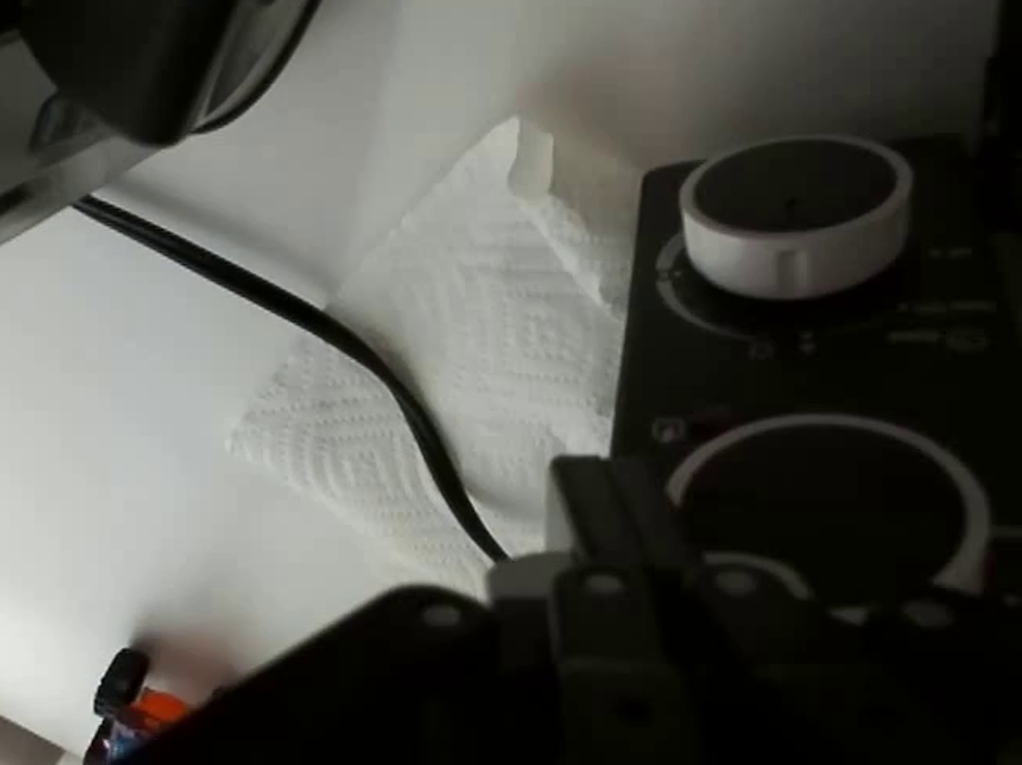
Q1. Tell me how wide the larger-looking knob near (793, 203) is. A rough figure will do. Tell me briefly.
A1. About 40 millimetres.

